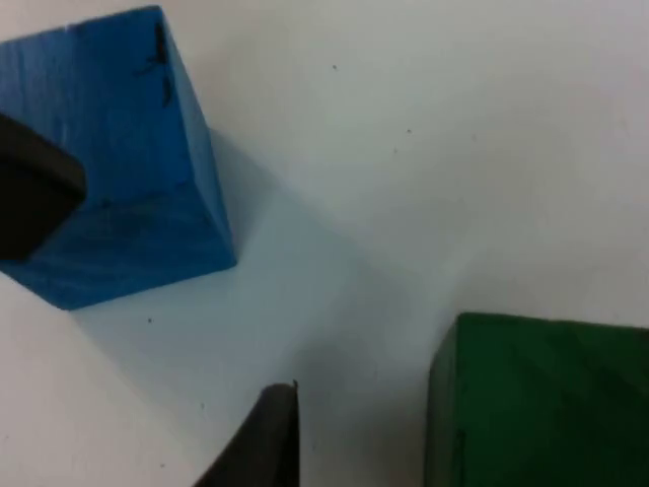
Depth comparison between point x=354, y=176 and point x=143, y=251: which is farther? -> point x=354, y=176
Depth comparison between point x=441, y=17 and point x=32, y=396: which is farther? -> point x=441, y=17
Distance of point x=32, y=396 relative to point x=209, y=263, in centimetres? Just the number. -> 5.5
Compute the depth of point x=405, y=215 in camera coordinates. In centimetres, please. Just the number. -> 17.1
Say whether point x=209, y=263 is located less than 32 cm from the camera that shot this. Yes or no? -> yes
